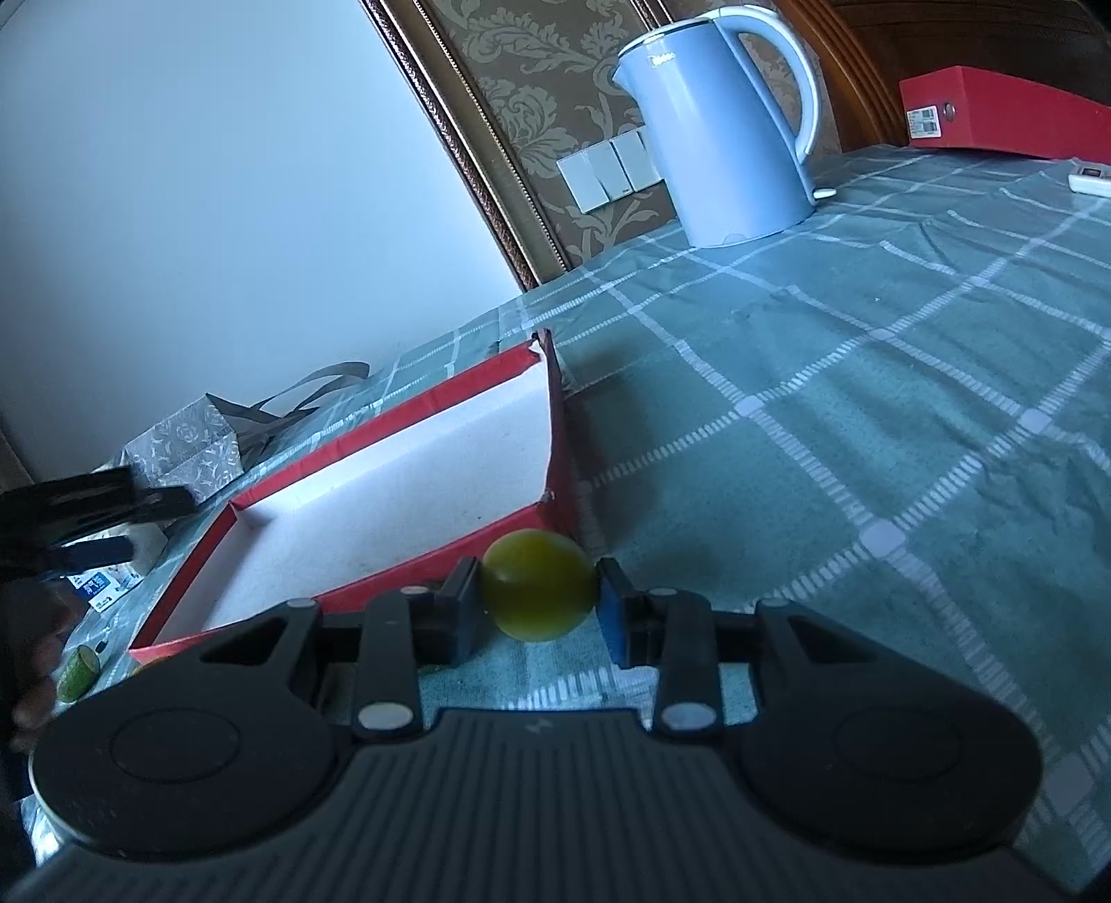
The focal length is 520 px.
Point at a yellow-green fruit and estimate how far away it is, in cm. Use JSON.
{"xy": [539, 584], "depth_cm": 12.4}
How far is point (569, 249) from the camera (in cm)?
73.1
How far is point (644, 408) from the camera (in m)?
0.279
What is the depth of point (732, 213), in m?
0.442
